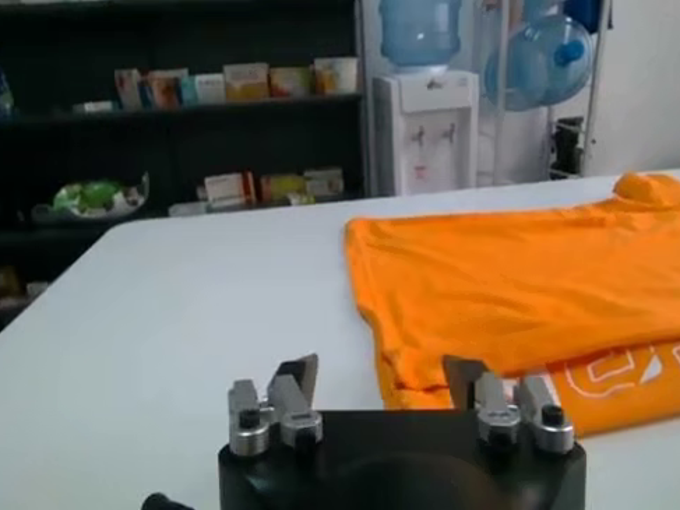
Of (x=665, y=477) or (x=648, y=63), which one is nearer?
(x=665, y=477)

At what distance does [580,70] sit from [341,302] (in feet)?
4.53

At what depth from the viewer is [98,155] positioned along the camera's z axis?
5.702 feet

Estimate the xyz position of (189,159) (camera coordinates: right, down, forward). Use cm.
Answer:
(-56.8, -35.8, 177.0)

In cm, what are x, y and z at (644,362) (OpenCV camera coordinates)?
(18.5, 6.5, 26.9)

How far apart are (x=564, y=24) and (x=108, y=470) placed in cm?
171.3

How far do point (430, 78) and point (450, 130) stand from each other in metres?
0.18

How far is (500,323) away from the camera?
32.4 cm

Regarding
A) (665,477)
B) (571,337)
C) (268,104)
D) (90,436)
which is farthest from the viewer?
(268,104)

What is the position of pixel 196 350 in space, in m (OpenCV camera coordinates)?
(-0.102, 0.068, 0.333)

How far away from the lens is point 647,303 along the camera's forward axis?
329mm

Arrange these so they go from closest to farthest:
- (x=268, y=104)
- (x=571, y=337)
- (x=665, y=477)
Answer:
(x=665, y=477) → (x=571, y=337) → (x=268, y=104)

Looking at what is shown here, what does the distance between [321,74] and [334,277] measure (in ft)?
4.20

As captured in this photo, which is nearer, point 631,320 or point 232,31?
point 631,320

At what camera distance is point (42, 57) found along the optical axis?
1.60 meters

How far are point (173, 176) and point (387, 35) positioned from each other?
0.94m

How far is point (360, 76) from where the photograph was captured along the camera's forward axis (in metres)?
1.50

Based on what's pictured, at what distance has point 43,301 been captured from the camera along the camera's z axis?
42.2 cm

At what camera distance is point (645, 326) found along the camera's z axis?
0.30m

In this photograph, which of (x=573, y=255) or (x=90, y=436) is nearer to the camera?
(x=90, y=436)

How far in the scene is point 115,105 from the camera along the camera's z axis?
1.63m

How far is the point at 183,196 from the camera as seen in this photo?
1.82 metres

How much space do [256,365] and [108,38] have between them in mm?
1679
